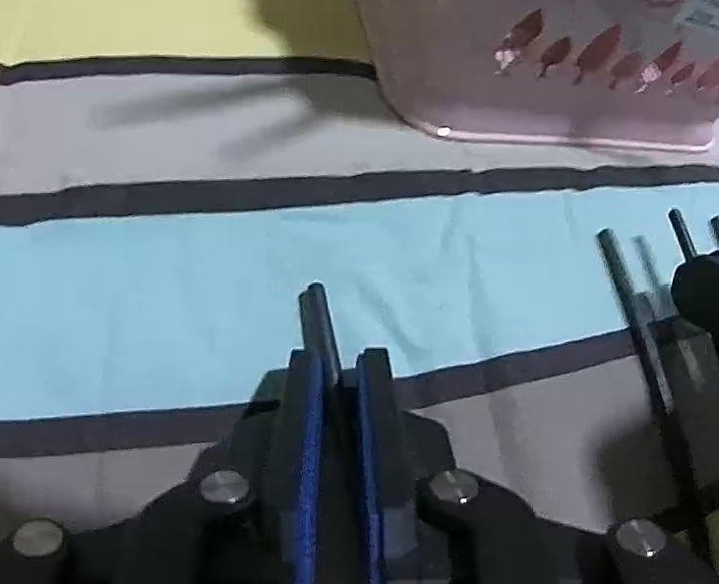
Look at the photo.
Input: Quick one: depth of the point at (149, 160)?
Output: 14.2 cm
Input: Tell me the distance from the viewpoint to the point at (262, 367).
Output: 12.8 cm
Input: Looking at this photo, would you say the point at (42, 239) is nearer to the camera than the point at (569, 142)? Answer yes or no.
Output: Yes
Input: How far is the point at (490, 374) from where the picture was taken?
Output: 14.1 cm
